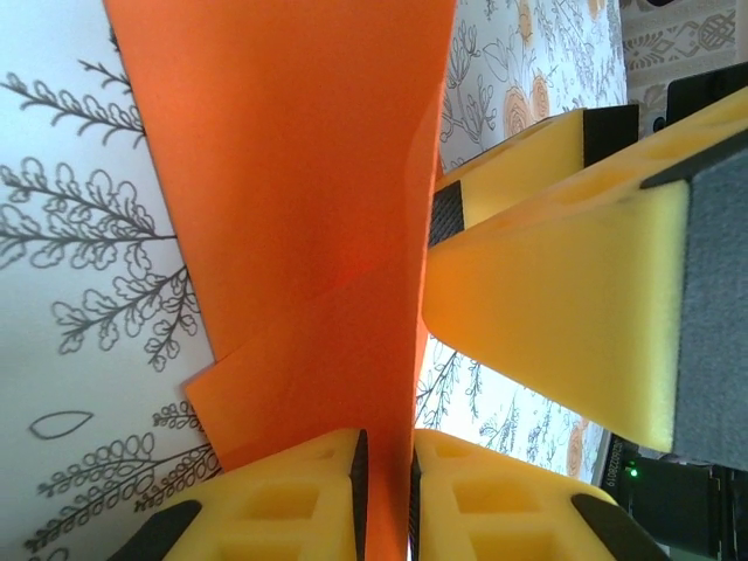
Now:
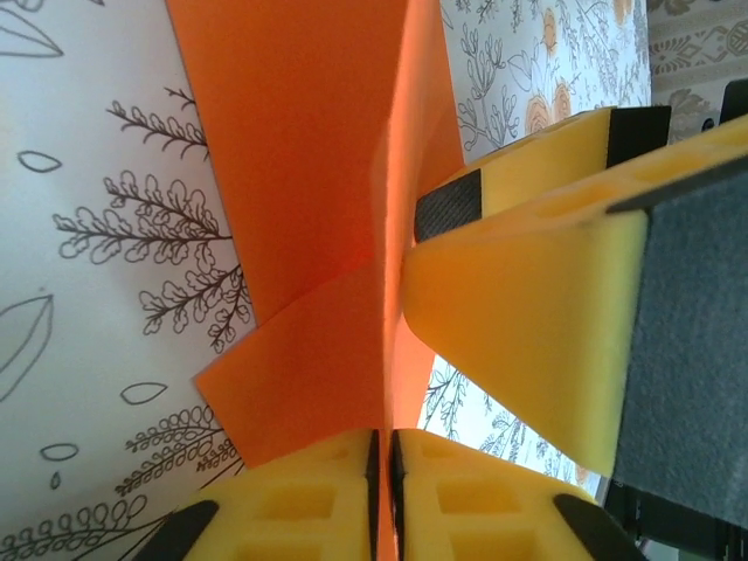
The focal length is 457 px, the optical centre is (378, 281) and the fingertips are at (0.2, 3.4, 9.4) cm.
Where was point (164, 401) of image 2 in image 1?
[88, 432]
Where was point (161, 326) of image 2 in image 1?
[83, 343]
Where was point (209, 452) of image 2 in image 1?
[151, 488]
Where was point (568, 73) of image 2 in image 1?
[545, 65]
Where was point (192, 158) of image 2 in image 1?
[118, 145]
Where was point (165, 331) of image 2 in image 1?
[88, 349]
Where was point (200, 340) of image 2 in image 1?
[134, 358]
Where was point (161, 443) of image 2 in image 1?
[87, 483]
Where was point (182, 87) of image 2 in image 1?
[105, 61]
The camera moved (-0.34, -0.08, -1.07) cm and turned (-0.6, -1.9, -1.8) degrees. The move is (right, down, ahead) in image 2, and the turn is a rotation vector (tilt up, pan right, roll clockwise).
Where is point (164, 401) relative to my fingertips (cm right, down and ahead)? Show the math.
Same point in image 1: (88, 432)
Lens distortion: small
Corrected for the turn = (88, 432) rotated by (0.6, 1.9, 1.8) degrees = (105, 415)
Parallax in x = 105 − 164 = -59 px
Pixels from centre = 105 − 378 = -273 px
Depth = (focal length × move right − pixels from centre × move ahead) / parallax = (457 × (-0.34) − (-273) × (-1.07)) / (-59) = (-155.38 − 292.11) / (-59) = -447.49 / (-59) = 7.6 cm
Right of the camera = (x − centre x) × depth / focal length = (164 − 378) × 7.6 / 457 = -3.6 cm
Down from the camera = (y − centre y) × depth / focal length = (401 − 281) × 7.6 / 457 = 2.0 cm
From the fingertips = (right, down, depth) − fingertips = (-3.6, 2.0, 7.6) − (0.2, 3.4, 9.4) = (-3.8, -1.4, -1.8) cm
Between the fingers? no
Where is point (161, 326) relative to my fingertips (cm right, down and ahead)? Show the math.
Same point in image 1: (83, 343)
Lens distortion: small
Corrected for the turn = (83, 343) rotated by (0.6, 1.9, 1.8) degrees = (103, 328)
Parallax in x = 103 − 161 = -58 px
Pixels from centre = 103 − 378 = -275 px
Depth = (focal length × move right − pixels from centre × move ahead) / parallax = (457 × (-0.34) − (-275) × (-1.07)) / (-58) = (-155.38 − 294.25) / (-58) = -449.63 / (-58) = 7.8 cm
Right of the camera = (x − centre x) × depth / focal length = (161 − 378) × 7.8 / 457 = -3.7 cm
Down from the camera = (y − centre y) × depth / focal length = (326 − 281) × 7.8 / 457 = 0.8 cm
From the fingertips = (right, down, depth) − fingertips = (-3.7, 0.8, 7.8) − (0.2, 3.4, 9.4) = (-3.9, -2.6, -1.6) cm
Between the fingers? no
